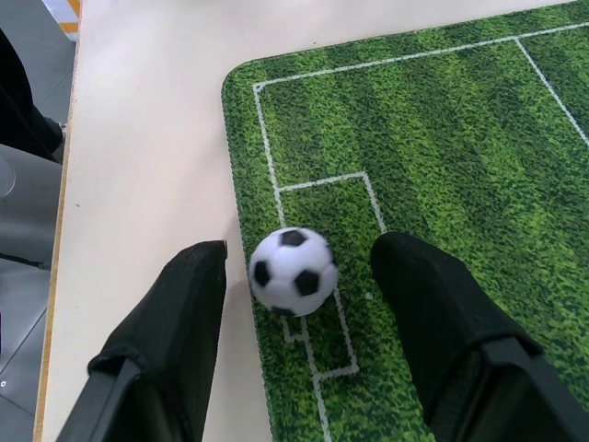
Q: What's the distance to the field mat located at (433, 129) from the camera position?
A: 128 millimetres
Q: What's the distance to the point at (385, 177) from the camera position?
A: 120 millimetres
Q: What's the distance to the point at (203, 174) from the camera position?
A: 124 millimetres
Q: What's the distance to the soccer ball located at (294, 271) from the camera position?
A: 86 millimetres
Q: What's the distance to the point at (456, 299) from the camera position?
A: 64 millimetres
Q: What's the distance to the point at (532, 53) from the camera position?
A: 141 millimetres
